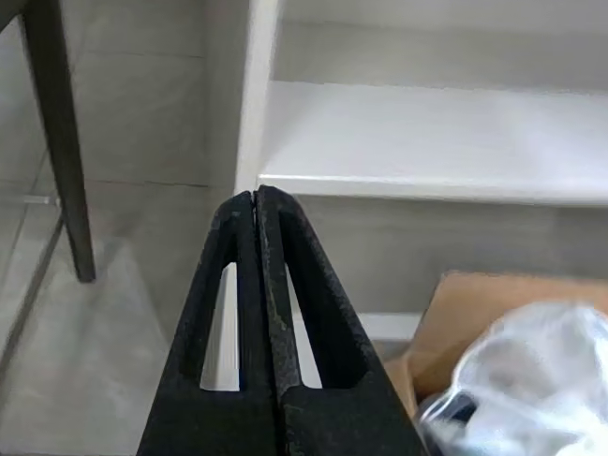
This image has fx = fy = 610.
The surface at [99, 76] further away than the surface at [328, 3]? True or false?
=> true
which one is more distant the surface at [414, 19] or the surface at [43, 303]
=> The surface at [43, 303] sits farther back.
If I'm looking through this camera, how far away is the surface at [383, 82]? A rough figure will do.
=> Around 682 millimeters.
